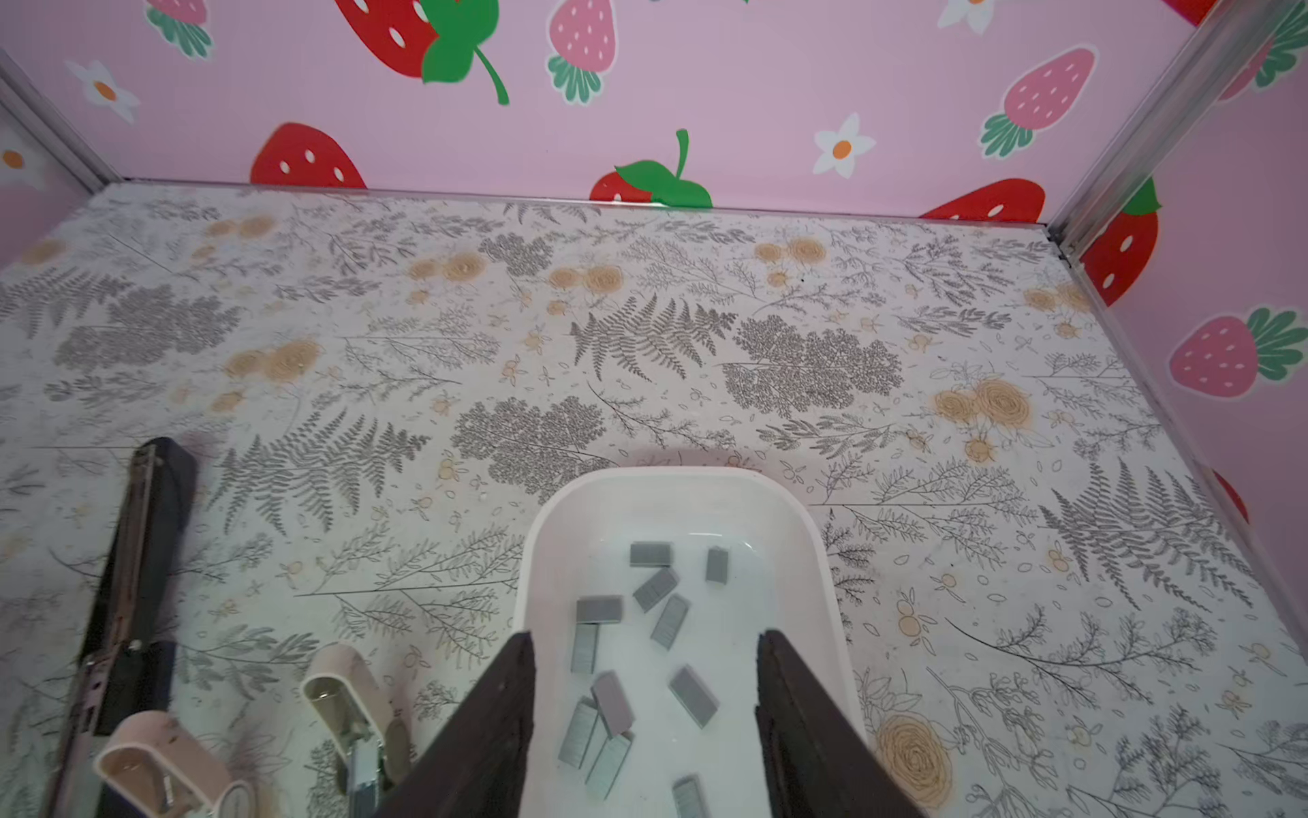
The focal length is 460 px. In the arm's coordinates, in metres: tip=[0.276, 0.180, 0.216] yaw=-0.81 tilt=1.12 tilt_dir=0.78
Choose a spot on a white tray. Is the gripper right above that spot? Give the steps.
White tray: pixel (673, 476)
Going straight down, the gripper lands at: (651, 730)
Offset right in the image: about 0.016 m
Offset up in the image: about 0.114 m
Image right, in the arm's axes = (cos(yaw), sin(yaw)) = (cos(-0.81), sin(-0.81)) = (0.689, -0.724)
Image up, in the arm's axes = (-sin(yaw), cos(yaw)) = (0.724, 0.689)
Move = offset right * image right + offset up * image up = 0.016 * (0.689, -0.724) + 0.114 * (0.724, 0.689) = (0.094, 0.067) m
New position = tip + move = (0.276, 0.180) + (0.094, 0.067) = (0.370, 0.247) m
Length of the move = sqrt(0.094^2 + 0.067^2) = 0.115 m
Lined up (within 0.02 m)? 0.115 >= 0.02, so no
